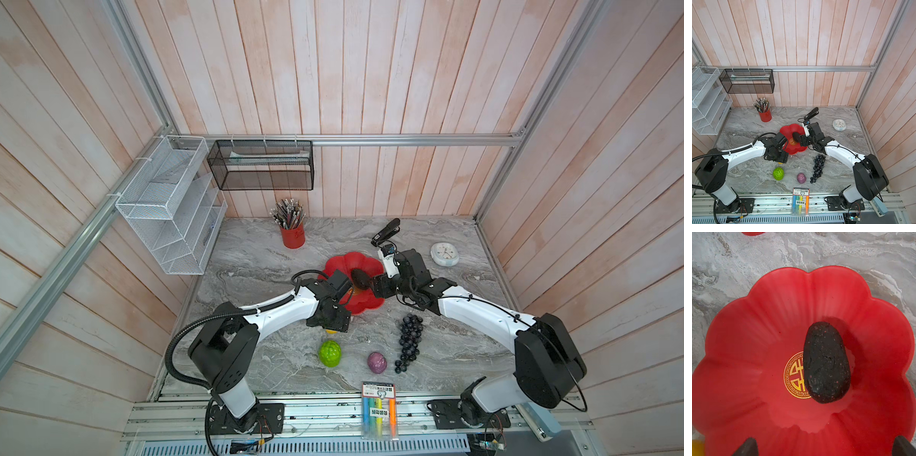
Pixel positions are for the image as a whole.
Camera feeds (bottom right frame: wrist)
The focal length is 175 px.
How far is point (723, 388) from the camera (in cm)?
22.3
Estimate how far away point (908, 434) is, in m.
0.15
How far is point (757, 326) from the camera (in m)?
0.25
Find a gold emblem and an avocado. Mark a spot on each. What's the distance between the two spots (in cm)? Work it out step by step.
Gold emblem: pixel (794, 374), depth ≈ 23.8 cm
Avocado: pixel (826, 360), depth ≈ 18.0 cm
Gap in the image plane ≈ 4.7 cm
Depth gap = 23.8 - 18.0 = 5.8 cm
Straight-line distance = √(gap in the image plane² + depth gap²) = √(4.7² + 5.8²) = 7.5 cm
